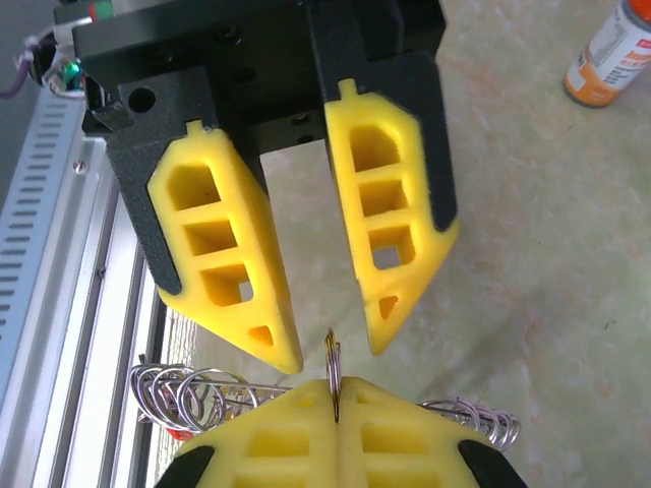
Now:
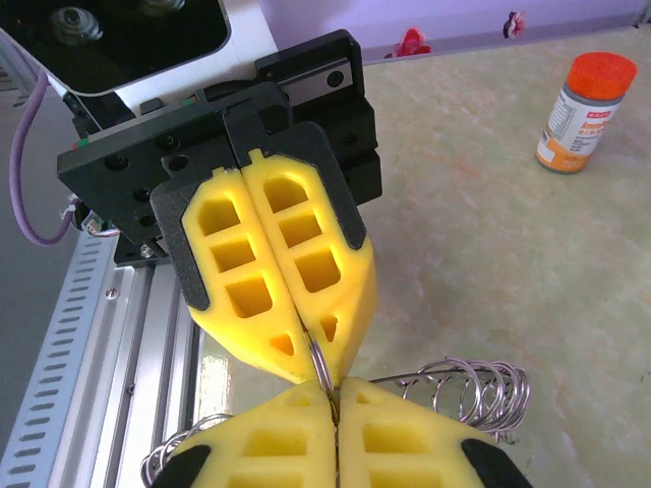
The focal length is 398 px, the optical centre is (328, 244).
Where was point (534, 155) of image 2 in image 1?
[562, 79]
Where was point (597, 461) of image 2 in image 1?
[547, 392]
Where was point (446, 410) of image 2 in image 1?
[419, 331]
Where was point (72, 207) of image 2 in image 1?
[29, 55]
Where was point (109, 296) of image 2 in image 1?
[77, 169]
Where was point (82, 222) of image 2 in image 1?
[43, 76]
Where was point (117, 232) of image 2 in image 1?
[85, 95]
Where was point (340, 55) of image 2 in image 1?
moved
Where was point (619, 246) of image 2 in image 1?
[622, 195]
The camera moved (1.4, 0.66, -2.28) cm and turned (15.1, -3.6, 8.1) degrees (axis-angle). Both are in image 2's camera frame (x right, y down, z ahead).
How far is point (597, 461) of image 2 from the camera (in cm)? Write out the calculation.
Same point in image 1: (547, 392)
Lens distortion: small
Corrected for the turn = (547, 392) rotated by (-15.1, 3.6, -8.1) degrees = (646, 494)
Parallax in x = 646 - 597 = 49 px
Pixels from centre = 646 - 328 = 318 px
Depth = (focal length * move right - pixels from centre * move ahead) / parallax = (398 * 1.4 - 318 * (-2.28)) / 49 = (557.2 - (-725.04)) / 49 = 1282.24 / 49 = 26.2 cm
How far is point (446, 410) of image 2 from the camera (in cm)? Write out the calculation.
Same point in image 1: (419, 331)
Lens distortion: small
Corrected for the turn = (419, 331) rotated by (-15.1, 3.6, -8.1) degrees = (477, 435)
Parallax in x = 477 - 446 = 31 px
Pixels from centre = 477 - 328 = 149 px
Depth = (focal length * move right - pixels from centre * move ahead) / parallax = (398 * 1.4 - 149 * (-2.28)) / 31 = (557.2 - (-339.72)) / 31 = 896.92 / 31 = 28.9 cm
